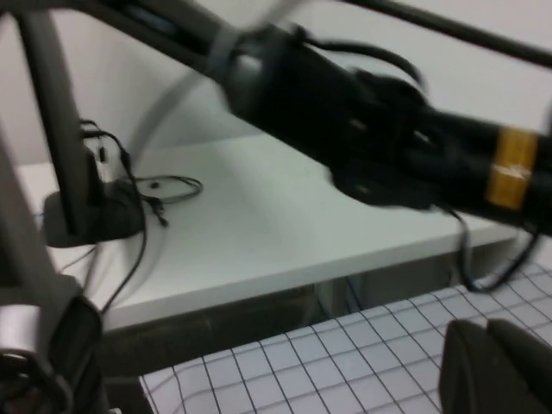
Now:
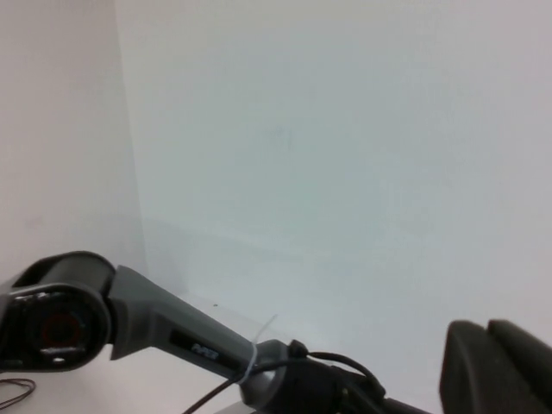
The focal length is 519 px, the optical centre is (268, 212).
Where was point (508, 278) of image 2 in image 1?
out of view
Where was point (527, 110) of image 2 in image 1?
out of view
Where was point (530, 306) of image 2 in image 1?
out of view
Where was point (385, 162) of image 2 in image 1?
out of view
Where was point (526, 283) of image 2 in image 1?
out of view
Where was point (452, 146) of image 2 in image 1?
out of view
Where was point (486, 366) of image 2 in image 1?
on the gripper
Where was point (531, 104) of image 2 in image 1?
out of view
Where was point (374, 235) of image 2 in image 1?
out of view
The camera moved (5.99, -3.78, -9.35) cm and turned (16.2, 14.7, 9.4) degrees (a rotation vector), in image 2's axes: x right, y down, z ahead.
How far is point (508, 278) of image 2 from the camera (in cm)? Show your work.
Same point in image 1: out of view, so can't triangulate
Depth: about 62.9 cm
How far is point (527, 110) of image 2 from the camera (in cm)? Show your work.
Same point in image 1: out of view, so can't triangulate
Depth: about 56.5 cm
